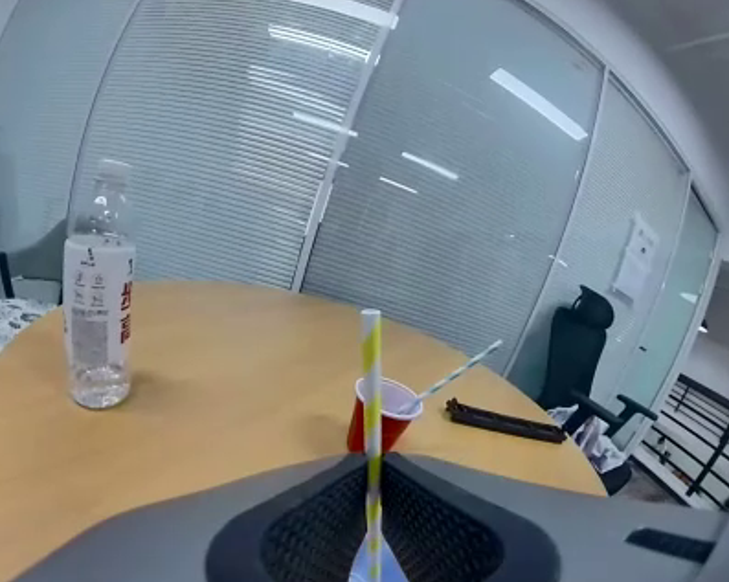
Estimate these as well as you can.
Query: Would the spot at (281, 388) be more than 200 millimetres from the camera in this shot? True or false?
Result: true
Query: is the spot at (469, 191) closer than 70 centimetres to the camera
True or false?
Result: false
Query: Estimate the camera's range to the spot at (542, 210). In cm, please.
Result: approx. 112.8 centimetres
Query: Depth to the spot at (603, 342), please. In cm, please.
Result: approx. 119.9 centimetres
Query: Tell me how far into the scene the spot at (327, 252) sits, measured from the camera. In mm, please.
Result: approx. 1066 millimetres
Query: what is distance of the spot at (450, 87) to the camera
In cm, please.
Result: approx. 97.4 centimetres
